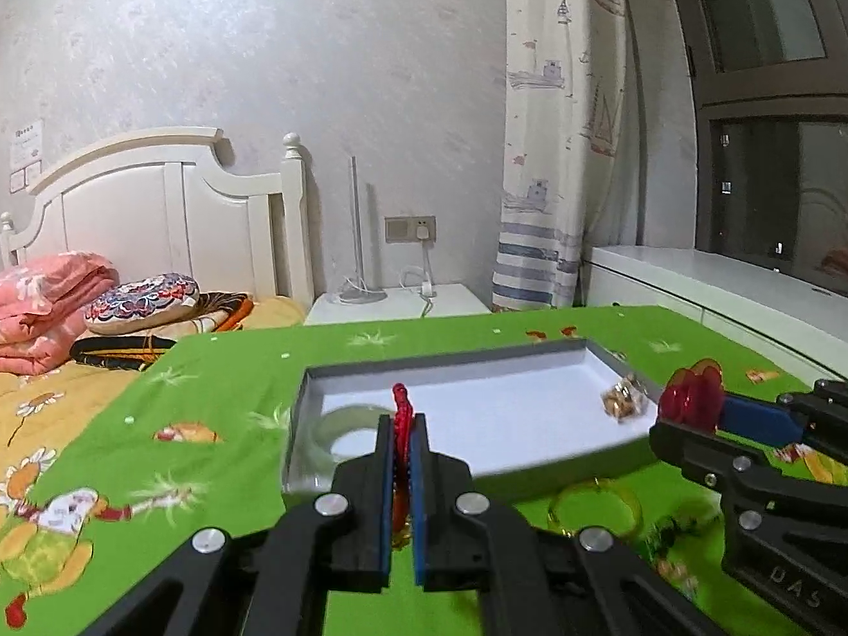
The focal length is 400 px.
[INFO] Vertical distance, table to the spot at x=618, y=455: 0.8 in
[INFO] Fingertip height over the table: 4.0 in
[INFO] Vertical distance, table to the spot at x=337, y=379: 0.7 in
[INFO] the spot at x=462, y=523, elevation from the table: 4.8 in
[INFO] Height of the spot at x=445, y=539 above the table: 4.8 in
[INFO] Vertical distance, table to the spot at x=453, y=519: 4.8 in
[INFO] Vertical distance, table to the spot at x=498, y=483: 0.9 in
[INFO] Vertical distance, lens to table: 7.1 in
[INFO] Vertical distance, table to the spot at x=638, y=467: 0.0 in
